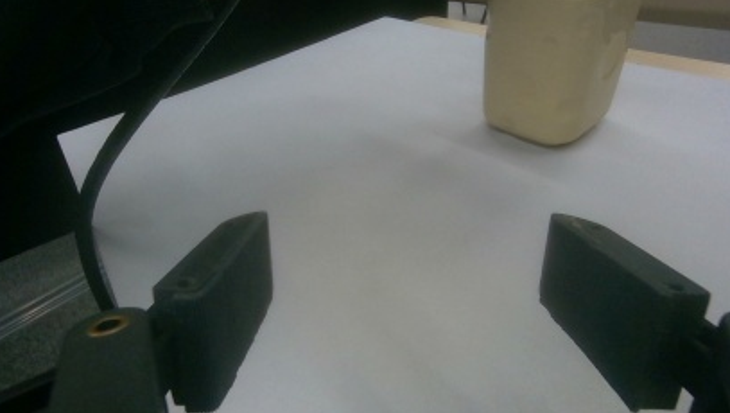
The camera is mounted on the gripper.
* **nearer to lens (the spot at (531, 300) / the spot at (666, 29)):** the spot at (531, 300)
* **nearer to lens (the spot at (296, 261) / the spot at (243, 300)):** the spot at (243, 300)
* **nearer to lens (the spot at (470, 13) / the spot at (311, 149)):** the spot at (311, 149)
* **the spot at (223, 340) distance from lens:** 72 mm
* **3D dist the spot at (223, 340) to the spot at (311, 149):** 291 mm
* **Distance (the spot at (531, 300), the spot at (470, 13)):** 2700 mm
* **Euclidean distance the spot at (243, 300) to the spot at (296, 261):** 169 mm
